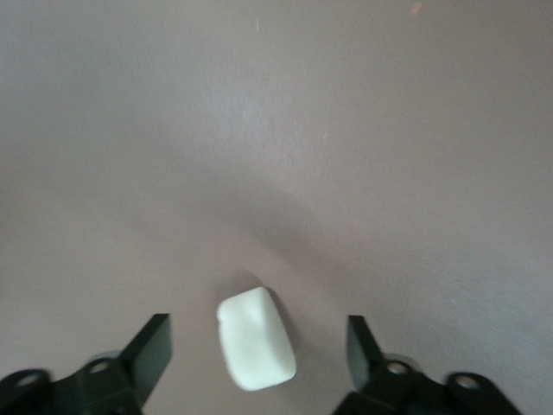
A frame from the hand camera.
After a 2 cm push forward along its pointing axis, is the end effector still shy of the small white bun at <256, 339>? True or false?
true
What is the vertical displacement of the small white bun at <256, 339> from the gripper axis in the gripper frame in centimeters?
2 down
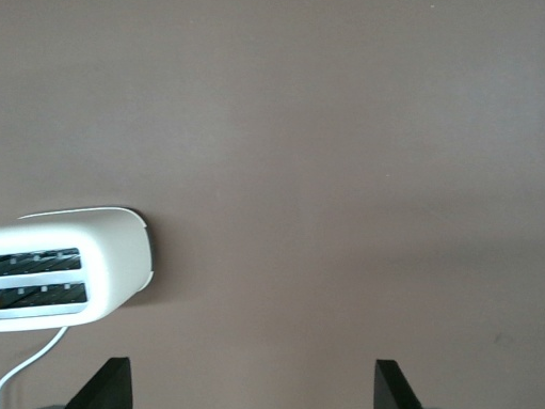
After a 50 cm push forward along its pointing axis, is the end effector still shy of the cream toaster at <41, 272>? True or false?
false
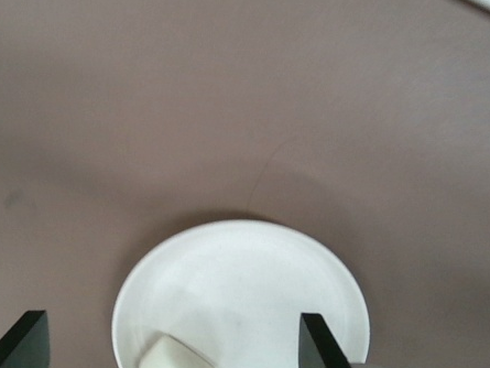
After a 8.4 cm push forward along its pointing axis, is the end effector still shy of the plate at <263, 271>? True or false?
true
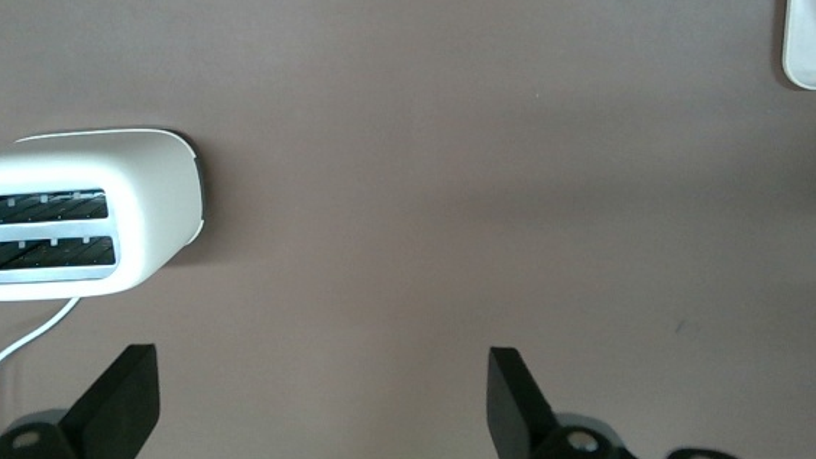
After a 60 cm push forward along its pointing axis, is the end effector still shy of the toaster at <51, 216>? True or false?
false
